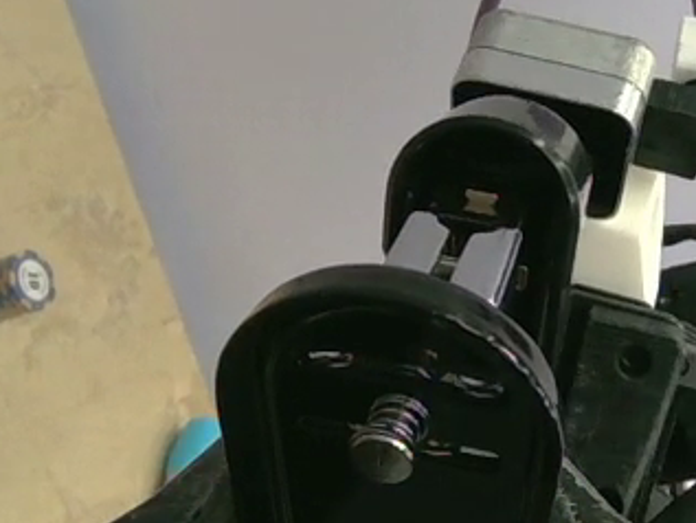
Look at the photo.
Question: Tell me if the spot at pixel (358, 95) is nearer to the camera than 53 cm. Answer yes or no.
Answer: no

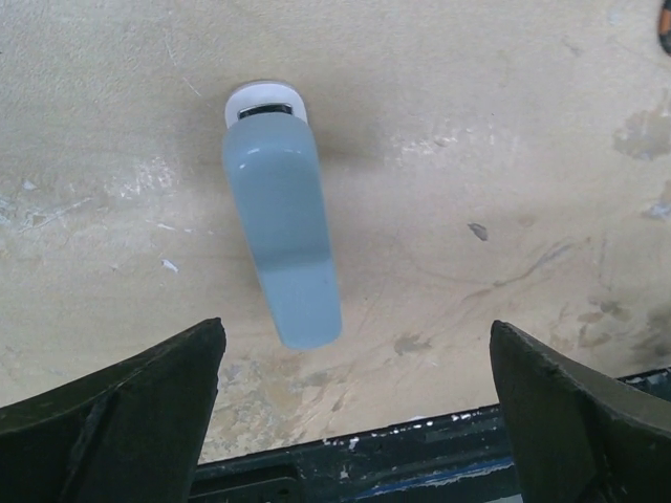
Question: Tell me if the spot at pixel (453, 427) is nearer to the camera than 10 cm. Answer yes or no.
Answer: no

